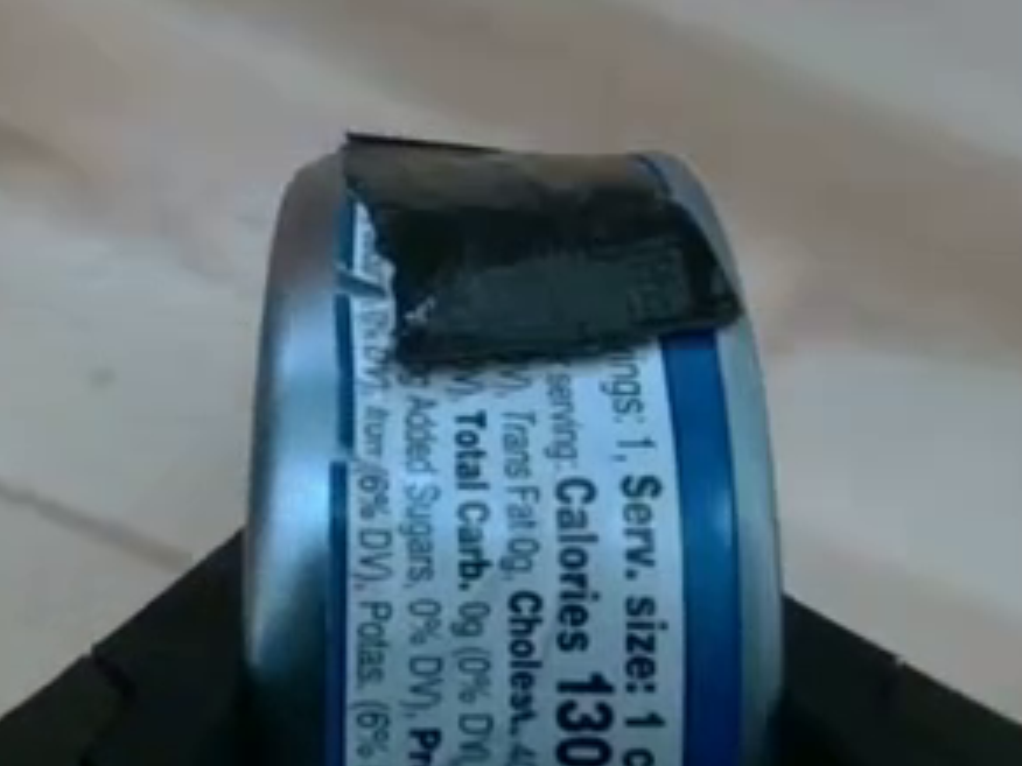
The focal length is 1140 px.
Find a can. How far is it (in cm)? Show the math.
Pixel: (512, 557)
Opposite edges: (246, 573), (778, 573)
Size in pixels = 778 - 246 = 532 px
True size ~ 3.4 cm
Depth = focal length * true size / size in pixels = 1140 * 3.4 / 532 = 7.3 cm
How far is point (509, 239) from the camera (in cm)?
8.3
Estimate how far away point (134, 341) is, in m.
0.190
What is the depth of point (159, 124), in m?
0.196
